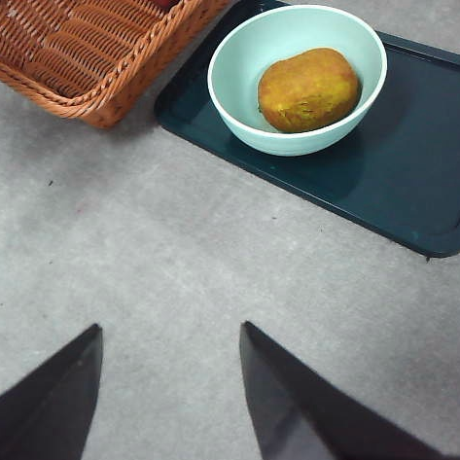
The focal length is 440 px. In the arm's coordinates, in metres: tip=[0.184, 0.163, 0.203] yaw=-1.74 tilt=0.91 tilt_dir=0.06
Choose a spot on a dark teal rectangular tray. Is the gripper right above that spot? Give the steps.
Dark teal rectangular tray: at (396, 177)
Going straight down, the gripper lands at: (248, 415)
Gap right in the image: about 0.118 m
Gap up in the image: about 0.154 m
Image right, in the arm's axes = (cos(yaw), sin(yaw)) = (cos(-1.74), sin(-1.74)) = (-0.168, -0.986)
Image up, in the arm's axes = (-sin(yaw), cos(yaw)) = (0.986, -0.168)
Move = gap right * image right + gap up * image up = 0.118 * (-0.168, -0.986) + 0.154 * (0.986, -0.168) = (0.132, -0.142) m
Target = tip + move = (0.184, 0.163) + (0.132, -0.142) = (0.316, 0.021) m
Length of the move = sqrt(0.132^2 + (-0.142)^2) = 0.194 m
Lined up (within 0.02 m)? 0.194 >= 0.02, so no
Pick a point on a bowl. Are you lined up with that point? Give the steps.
Bowl: at (276, 34)
Going straight down, the gripper lands at: (248, 415)
Gap right in the image: about 0.051 m
Gap up in the image: about 0.268 m
Image right, in the arm's axes = (cos(yaw), sin(yaw)) = (cos(-1.74), sin(-1.74)) = (-0.168, -0.986)
Image up, in the arm's axes = (-sin(yaw), cos(yaw)) = (0.986, -0.168)
Move = gap right * image right + gap up * image up = 0.051 * (-0.168, -0.986) + 0.268 * (0.986, -0.168) = (0.256, -0.095) m
Target = tip + move = (0.184, 0.163) + (0.256, -0.095) = (0.440, 0.068) m
Length of the move = sqrt(0.256^2 + (-0.095)^2) = 0.273 m
Lined up (within 0.02 m)? 0.273 >= 0.02, so no
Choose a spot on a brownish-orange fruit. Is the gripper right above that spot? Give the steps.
Brownish-orange fruit: at (309, 89)
Going straight down, the gripper lands at: (248, 415)
Gap right in the image: about 0.066 m
Gap up in the image: about 0.205 m
Image right, in the arm's axes = (cos(yaw), sin(yaw)) = (cos(-1.74), sin(-1.74)) = (-0.168, -0.986)
Image up, in the arm's axes = (-sin(yaw), cos(yaw)) = (0.986, -0.168)
Move = gap right * image right + gap up * image up = 0.066 * (-0.168, -0.986) + 0.205 * (0.986, -0.168) = (0.191, -0.100) m
Target = tip + move = (0.184, 0.163) + (0.191, -0.100) = (0.375, 0.063) m
Length of the move = sqrt(0.191^2 + (-0.100)^2) = 0.216 m
Lined up (within 0.02 m)? 0.216 >= 0.02, so no
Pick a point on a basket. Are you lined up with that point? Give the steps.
Basket: at (82, 57)
Going straight down, the gripper lands at: (248, 415)
Gap right in the image: about -0.132 m
Gap up in the image: about 0.327 m
Image right, in the arm's axes = (cos(yaw), sin(yaw)) = (cos(-1.74), sin(-1.74)) = (-0.168, -0.986)
Image up, in the arm's axes = (-sin(yaw), cos(yaw)) = (0.986, -0.168)
Move = gap right * image right + gap up * image up = -0.132 * (-0.168, -0.986) + 0.327 * (0.986, -0.168) = (0.345, 0.075) m
Target = tip + move = (0.184, 0.163) + (0.345, 0.075) = (0.529, 0.238) m
Length of the move = sqrt(0.345^2 + 0.075^2) = 0.353 m
Lined up (within 0.02 m)? 0.353 >= 0.02, so no
